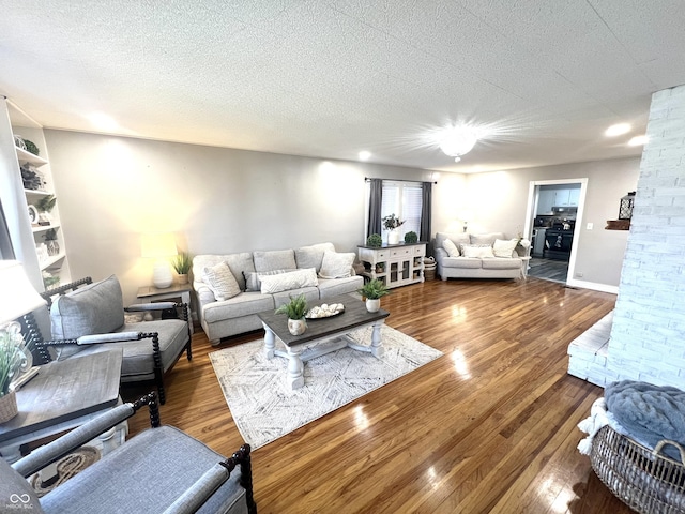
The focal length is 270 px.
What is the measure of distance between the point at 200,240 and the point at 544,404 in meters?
4.06

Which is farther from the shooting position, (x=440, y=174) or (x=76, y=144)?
(x=440, y=174)

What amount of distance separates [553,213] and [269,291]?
800 centimetres

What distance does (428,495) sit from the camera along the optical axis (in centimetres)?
142

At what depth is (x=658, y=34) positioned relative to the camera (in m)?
1.25

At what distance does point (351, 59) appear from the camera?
57.6 inches

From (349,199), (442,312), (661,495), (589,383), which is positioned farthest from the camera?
(349,199)

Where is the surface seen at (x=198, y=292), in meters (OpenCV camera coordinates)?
(-1.74, 0.43, 3.20)

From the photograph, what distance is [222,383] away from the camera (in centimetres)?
233

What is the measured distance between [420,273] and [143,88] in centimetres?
497

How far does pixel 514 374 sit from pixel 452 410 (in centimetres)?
86

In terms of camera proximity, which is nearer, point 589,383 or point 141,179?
point 589,383

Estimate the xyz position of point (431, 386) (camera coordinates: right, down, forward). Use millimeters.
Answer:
(772, 1114, 2289)

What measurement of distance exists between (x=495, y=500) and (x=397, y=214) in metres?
4.73

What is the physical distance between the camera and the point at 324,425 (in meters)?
1.88

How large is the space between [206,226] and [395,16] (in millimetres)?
3296

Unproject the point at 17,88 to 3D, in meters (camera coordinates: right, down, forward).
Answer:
(-2.18, -1.13, 1.78)

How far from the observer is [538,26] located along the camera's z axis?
46.7 inches

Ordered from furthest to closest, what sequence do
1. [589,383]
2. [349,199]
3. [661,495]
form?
[349,199] > [589,383] > [661,495]

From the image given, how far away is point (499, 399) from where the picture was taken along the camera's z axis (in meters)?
2.11

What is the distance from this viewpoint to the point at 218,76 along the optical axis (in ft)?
5.37

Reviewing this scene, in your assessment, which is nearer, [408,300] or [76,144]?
[76,144]

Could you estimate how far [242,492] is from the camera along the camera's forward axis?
40.8 inches
